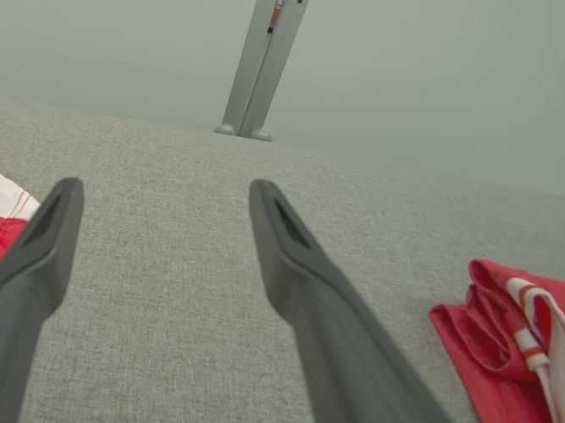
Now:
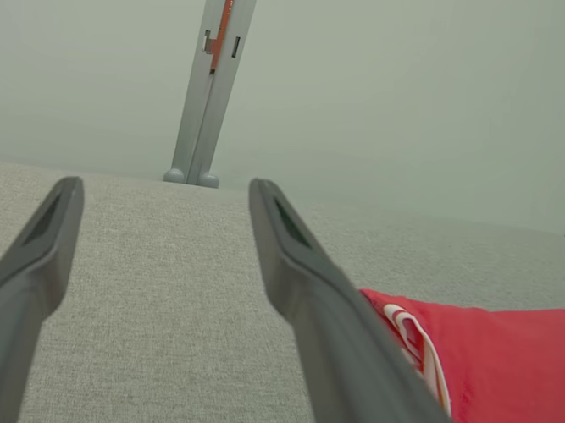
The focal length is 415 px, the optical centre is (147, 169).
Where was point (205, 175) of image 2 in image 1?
[258, 132]
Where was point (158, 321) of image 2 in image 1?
[236, 281]
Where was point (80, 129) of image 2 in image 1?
[129, 79]
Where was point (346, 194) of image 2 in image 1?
[409, 159]
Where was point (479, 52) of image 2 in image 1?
out of view
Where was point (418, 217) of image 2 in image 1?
[504, 186]
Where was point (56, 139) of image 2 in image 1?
[103, 88]
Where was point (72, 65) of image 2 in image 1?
[124, 8]
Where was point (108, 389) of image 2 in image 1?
[187, 351]
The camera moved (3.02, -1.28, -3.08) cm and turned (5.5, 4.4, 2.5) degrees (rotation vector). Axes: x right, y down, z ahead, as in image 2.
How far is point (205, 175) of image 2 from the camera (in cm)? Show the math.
Same point in image 1: (258, 132)
Lens distortion: small
With the camera's turn undone = (258, 132) rotated by (-5.5, -4.4, -2.5) degrees = (223, 168)
Parallax in x = 223 − 205 = 18 px
Pixels from centre = 223 − 147 = 76 px
Depth = (focal length × move right − pixels from centre × move ahead) / parallax = (415 × 3.02 − 76 × (-3.08)) / 18 = (1253.3 − (-234.08)) / 18 = 1487.38 / 18 = 82.6 cm
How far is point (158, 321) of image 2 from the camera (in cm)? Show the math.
Same point in image 1: (236, 281)
Lens distortion: small
With the camera's turn undone = (236, 281) rotated by (-5.5, -4.4, -2.5) degrees = (211, 320)
Parallax in x = 211 − 158 = 53 px
Pixels from centre = 211 − 147 = 64 px
Depth = (focal length × move right − pixels from centre × move ahead) / parallax = (415 × 3.02 − 64 × (-3.08)) / 53 = (1253.3 − (-197.12)) / 53 = 1450.42 / 53 = 27.4 cm
